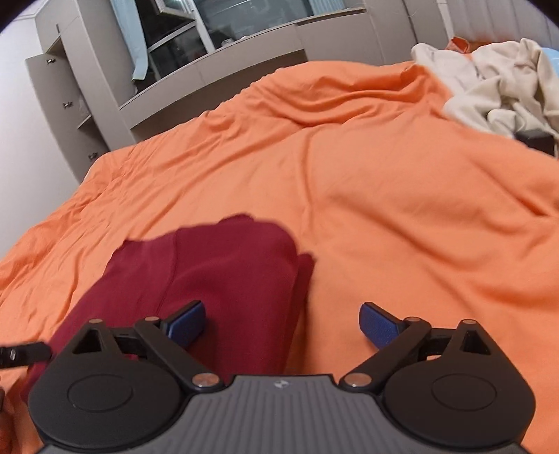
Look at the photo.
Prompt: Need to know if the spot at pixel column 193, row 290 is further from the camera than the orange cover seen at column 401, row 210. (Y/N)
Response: N.

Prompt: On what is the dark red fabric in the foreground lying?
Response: On the large spread-out cover

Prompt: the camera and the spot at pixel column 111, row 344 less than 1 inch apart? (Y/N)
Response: N.

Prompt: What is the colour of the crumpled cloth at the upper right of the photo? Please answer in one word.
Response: White

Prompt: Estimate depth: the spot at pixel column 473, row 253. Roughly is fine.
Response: 7 inches.

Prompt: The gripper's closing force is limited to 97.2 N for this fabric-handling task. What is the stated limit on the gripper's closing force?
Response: The gripper's closing force is limited to 97.2 N.

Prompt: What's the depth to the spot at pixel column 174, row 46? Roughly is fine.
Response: 70 inches.

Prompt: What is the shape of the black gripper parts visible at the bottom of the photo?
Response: The black gripper parts have a rounded shape.

